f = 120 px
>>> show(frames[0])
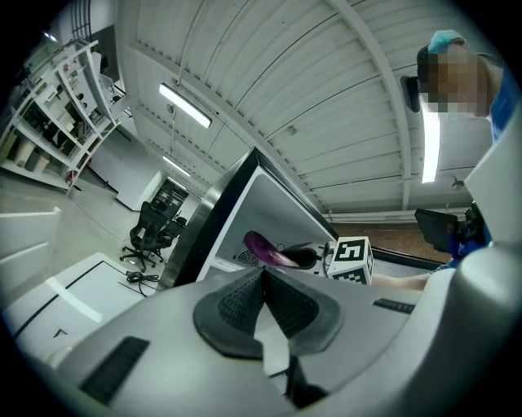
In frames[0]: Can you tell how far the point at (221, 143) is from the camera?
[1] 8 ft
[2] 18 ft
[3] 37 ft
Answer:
[1] 8 ft
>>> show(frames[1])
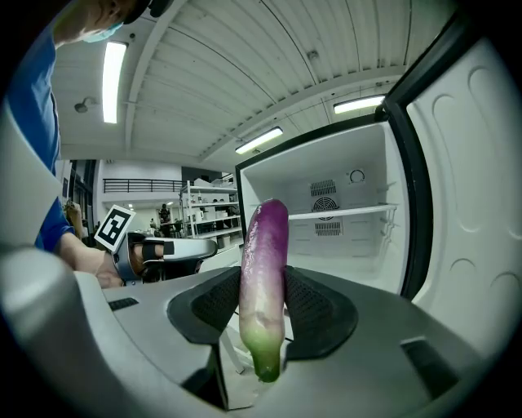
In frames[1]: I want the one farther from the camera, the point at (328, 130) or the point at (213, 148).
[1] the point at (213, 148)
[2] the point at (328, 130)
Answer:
[1] the point at (213, 148)
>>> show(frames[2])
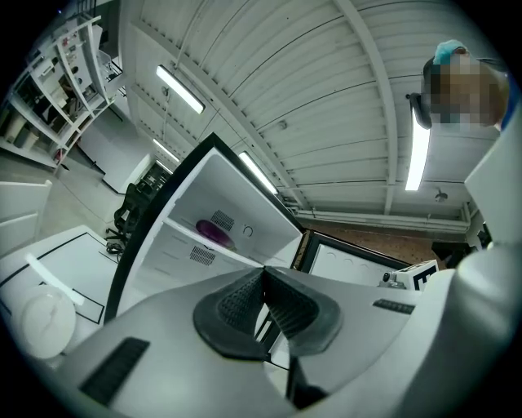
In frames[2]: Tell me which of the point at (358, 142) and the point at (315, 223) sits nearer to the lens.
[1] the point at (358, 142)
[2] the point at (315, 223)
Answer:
[1] the point at (358, 142)
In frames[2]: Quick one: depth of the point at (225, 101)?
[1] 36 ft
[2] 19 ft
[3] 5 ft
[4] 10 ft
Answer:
[3] 5 ft
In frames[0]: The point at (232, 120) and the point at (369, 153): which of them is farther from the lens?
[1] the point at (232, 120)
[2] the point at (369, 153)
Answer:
[1] the point at (232, 120)
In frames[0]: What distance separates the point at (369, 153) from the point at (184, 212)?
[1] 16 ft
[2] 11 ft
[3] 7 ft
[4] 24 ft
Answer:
[1] 16 ft
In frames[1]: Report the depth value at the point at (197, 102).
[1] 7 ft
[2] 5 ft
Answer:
[2] 5 ft
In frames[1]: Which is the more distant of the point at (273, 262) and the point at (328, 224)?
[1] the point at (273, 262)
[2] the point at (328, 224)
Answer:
[2] the point at (328, 224)
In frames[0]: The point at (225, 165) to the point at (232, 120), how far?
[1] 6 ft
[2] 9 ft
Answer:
[1] 6 ft
